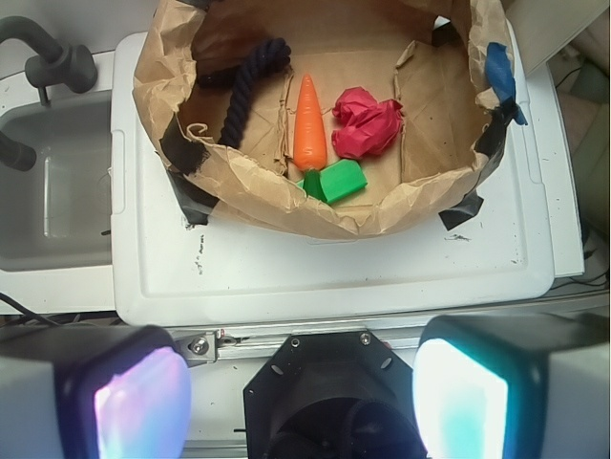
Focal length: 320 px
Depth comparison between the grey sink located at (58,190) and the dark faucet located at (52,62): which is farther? the grey sink
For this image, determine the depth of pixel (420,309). around 269mm
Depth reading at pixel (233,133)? around 271mm
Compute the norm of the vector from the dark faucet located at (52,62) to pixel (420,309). around 407mm
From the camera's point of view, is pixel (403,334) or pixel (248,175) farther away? pixel (403,334)
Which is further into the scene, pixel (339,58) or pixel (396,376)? pixel (339,58)
